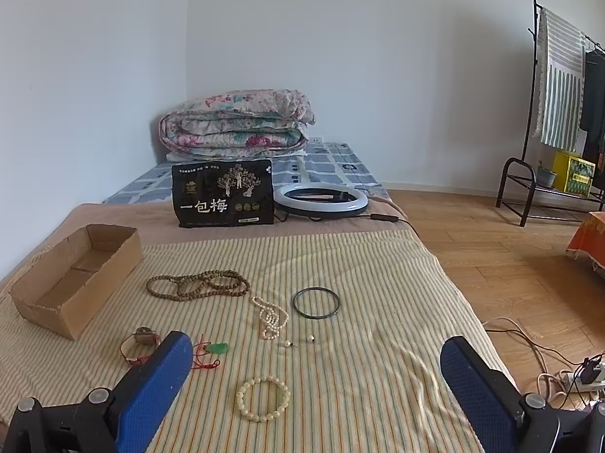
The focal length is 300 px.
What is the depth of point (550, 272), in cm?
111.5
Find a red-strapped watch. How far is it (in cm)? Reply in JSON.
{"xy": [145, 335], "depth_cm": 34.0}
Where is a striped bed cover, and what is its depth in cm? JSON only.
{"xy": [375, 449], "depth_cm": 24.4}
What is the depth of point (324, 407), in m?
0.291
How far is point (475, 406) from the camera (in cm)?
7.2
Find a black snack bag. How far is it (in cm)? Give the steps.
Position in the image: (212, 193)
Edge pixels: (221, 161), (224, 226)
Apparent span = √((224 - 221)² + (226 - 161)²) = 65 px
Real span ≈ 14.8 cm
Distance = focal length · real span / apparent span = 300 · 14.8 / 65 = 68.3 cm
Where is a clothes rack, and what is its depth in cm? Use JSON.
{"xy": [561, 208], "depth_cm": 185.5}
